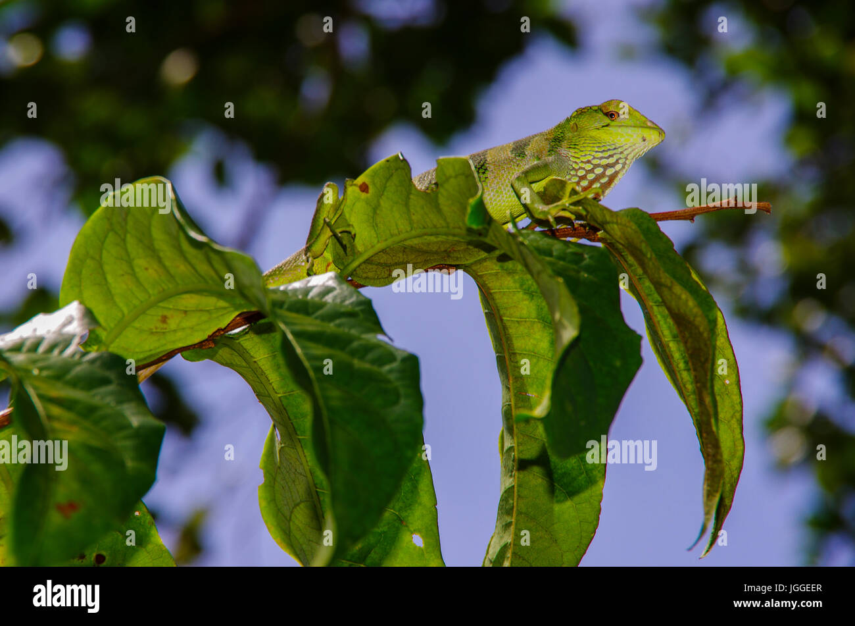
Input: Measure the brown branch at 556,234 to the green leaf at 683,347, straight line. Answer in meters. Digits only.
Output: 0.051
